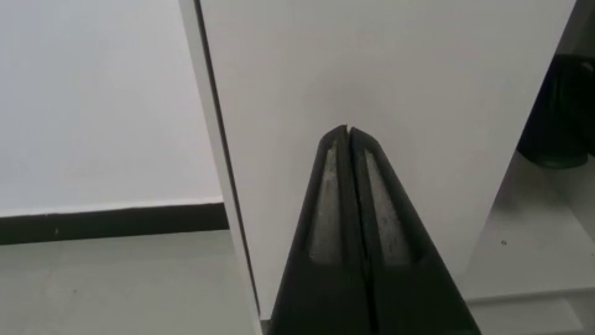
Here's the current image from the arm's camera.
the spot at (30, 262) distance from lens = 863 millimetres
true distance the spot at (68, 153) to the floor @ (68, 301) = 287 millimetres
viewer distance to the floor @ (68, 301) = 800 millimetres
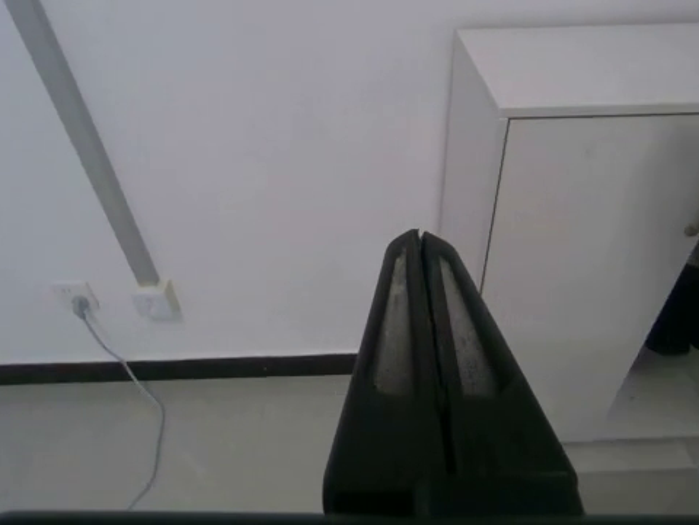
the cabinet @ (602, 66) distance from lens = 579 millimetres
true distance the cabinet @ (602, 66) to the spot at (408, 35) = 307 millimetres
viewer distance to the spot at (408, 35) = 755 millimetres
